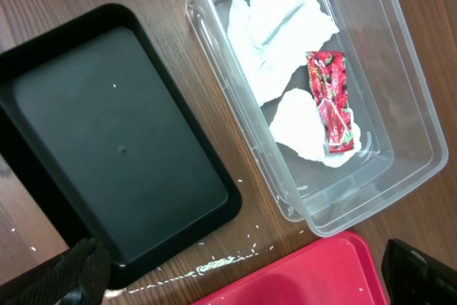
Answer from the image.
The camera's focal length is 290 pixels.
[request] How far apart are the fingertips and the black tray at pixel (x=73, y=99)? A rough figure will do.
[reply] 32 cm in a straight line.
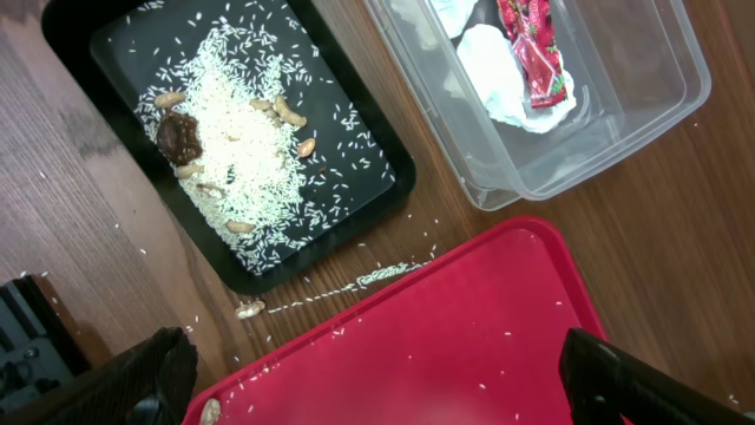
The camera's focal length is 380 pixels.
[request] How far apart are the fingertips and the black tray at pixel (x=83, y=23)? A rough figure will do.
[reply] 37 cm in a straight line.
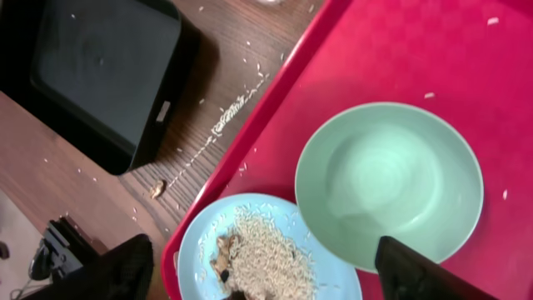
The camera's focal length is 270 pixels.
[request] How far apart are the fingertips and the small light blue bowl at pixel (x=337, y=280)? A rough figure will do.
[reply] 18 cm in a straight line.
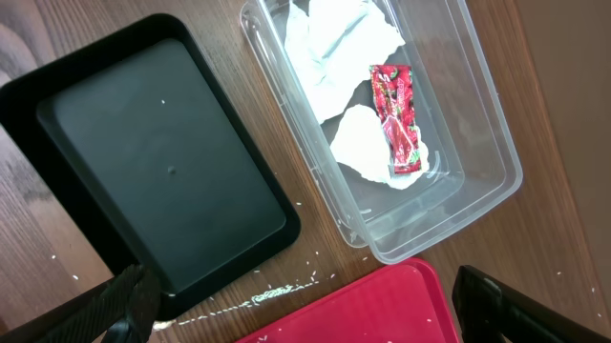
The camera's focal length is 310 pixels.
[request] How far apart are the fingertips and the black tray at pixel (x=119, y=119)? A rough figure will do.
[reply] 32 cm in a straight line.
